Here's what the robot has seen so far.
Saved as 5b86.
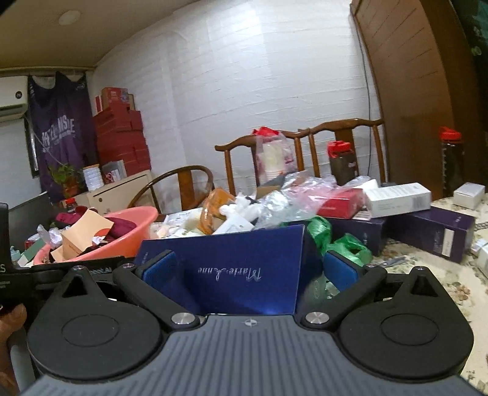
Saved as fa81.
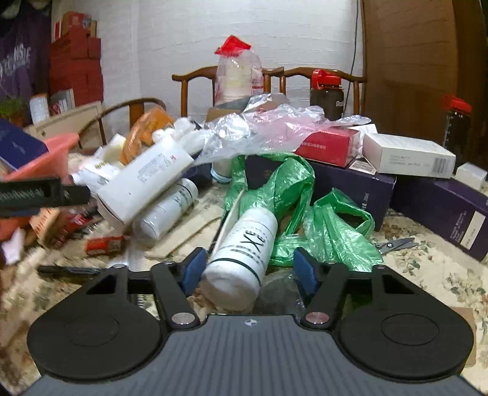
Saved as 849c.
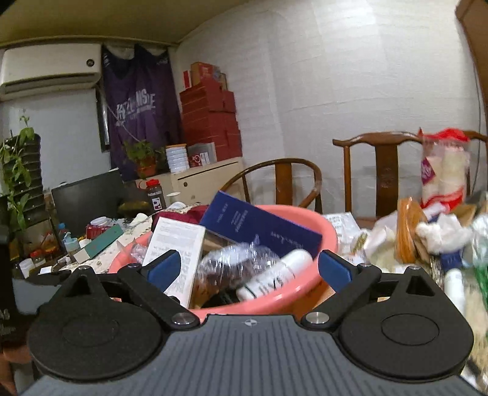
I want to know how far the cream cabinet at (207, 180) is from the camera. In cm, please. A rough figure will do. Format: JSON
{"answer_cm": 137}

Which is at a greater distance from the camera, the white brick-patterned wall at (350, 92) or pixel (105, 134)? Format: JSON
{"answer": "pixel (105, 134)"}

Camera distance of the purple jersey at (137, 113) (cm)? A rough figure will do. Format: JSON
{"answer_cm": 154}

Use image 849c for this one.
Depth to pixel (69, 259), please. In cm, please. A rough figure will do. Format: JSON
{"answer_cm": 51}

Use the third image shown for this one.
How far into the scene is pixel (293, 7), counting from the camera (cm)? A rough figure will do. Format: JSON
{"answer_cm": 115}

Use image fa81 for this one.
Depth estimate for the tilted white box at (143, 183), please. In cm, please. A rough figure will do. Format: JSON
{"answer_cm": 21}

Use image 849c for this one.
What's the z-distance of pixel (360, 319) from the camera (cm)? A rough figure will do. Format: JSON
{"answer_cm": 5}

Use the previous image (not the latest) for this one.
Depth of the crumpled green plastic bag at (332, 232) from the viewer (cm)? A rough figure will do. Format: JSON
{"answer_cm": 16}

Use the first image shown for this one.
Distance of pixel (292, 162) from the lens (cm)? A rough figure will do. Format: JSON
{"answer_cm": 59}

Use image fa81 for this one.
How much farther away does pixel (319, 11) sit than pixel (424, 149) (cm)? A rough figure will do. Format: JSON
{"answer_cm": 75}

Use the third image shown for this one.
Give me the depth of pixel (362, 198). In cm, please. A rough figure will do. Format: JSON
{"answer_cm": 130}

